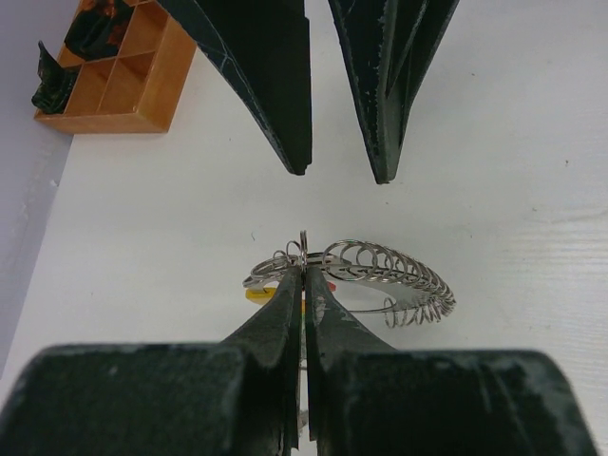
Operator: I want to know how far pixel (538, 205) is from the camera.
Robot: That's 26 centimeters.
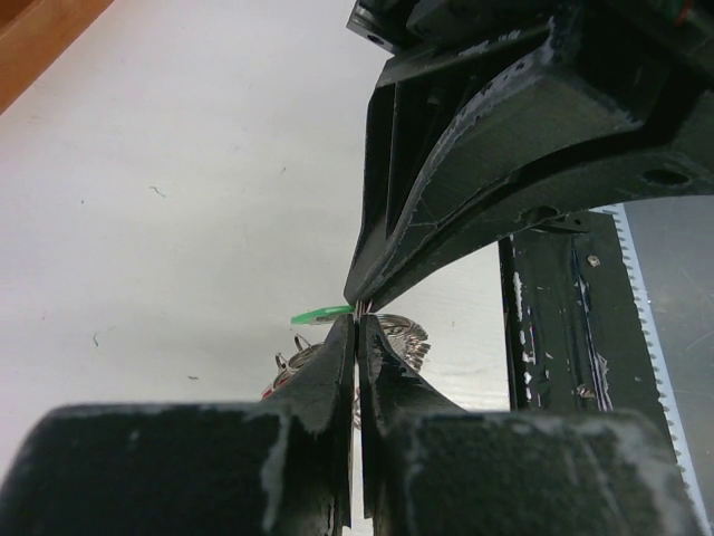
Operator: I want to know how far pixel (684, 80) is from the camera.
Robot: That's 7 centimeters.
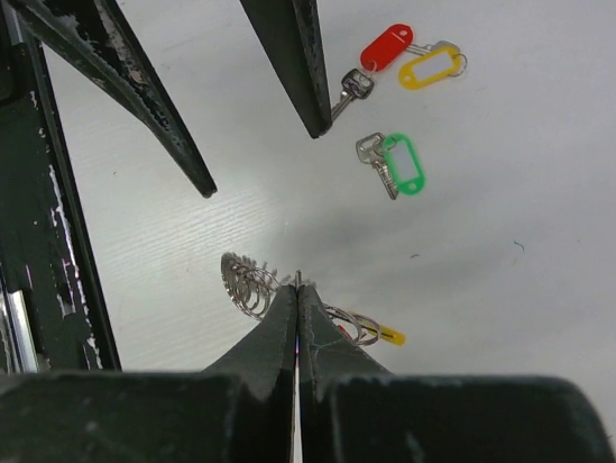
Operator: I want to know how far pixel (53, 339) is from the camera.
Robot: That's 33 centimeters.
